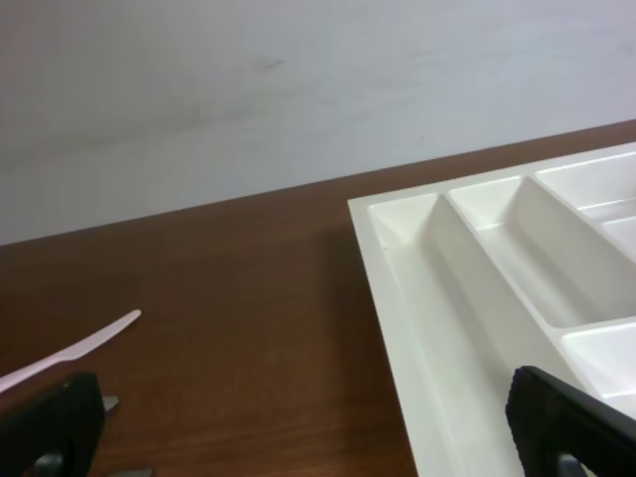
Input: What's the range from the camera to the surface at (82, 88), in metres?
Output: The depth is 0.550 m.
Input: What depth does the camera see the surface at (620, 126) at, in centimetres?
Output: About 57.7 cm.
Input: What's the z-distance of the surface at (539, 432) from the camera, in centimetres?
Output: It's roughly 8.4 cm from the lens.
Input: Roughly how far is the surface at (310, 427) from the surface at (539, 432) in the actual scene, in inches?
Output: Roughly 8.6 in in a straight line.
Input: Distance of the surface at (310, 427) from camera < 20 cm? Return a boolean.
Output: False
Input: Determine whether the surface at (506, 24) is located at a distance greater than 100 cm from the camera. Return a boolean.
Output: False
